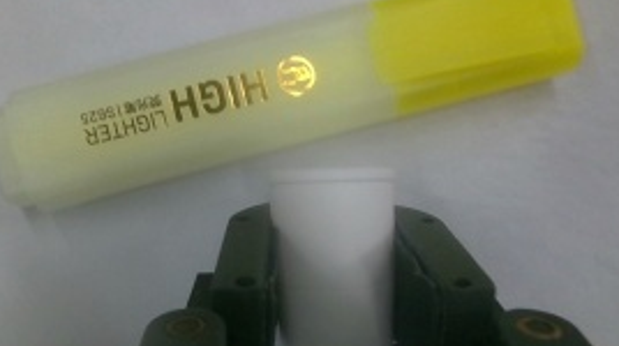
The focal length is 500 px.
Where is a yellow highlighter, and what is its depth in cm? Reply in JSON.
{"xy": [132, 125], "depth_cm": 9.7}
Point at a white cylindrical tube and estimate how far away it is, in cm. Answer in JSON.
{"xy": [331, 204], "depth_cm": 8.5}
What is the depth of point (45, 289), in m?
0.11
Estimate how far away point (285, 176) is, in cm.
8.9
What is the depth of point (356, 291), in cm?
8.6
